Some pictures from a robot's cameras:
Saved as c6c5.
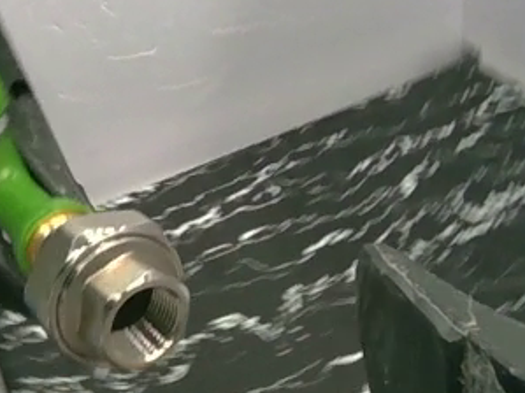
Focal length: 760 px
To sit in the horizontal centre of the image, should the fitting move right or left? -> right
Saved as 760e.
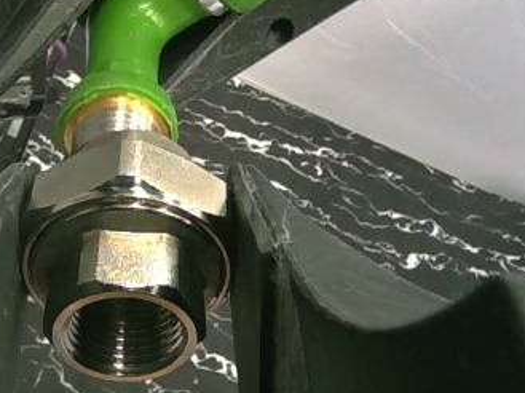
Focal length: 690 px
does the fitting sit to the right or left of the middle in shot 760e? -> left
